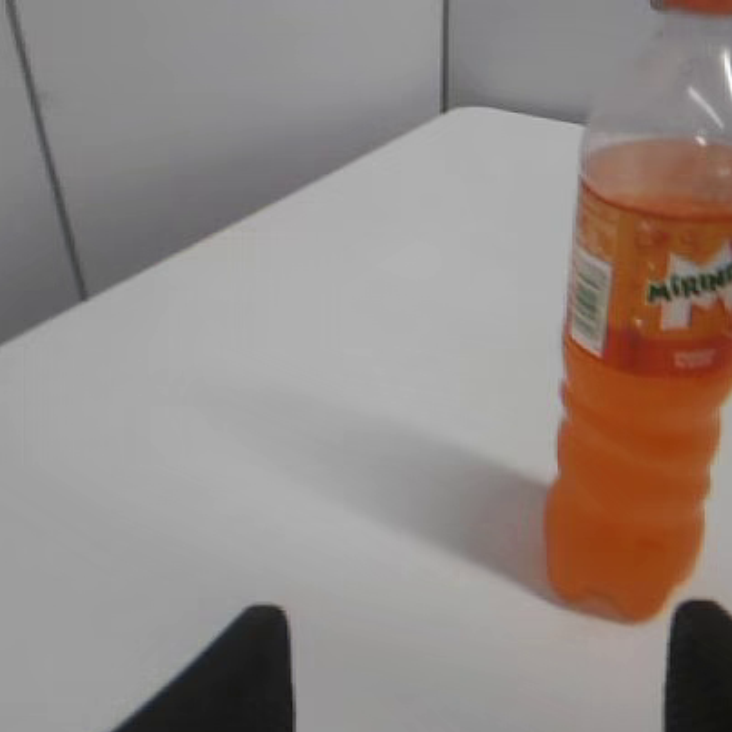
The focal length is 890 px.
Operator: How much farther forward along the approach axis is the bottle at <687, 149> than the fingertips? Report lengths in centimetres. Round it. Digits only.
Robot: 16
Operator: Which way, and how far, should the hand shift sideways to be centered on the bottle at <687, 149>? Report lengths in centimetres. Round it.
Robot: 6 to the right
